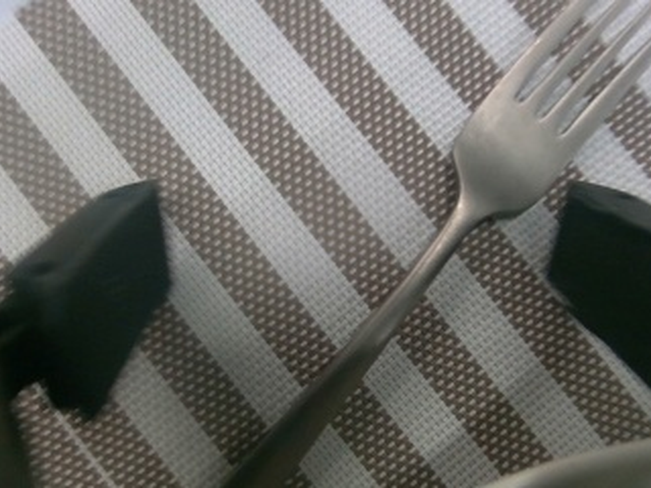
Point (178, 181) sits 9.9 centimeters from the camera.
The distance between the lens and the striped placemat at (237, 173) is 9.9 centimeters.
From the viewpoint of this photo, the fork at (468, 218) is 9.5 centimeters away.
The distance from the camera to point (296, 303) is 9.7 centimeters.
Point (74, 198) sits 9.8 centimeters from the camera.
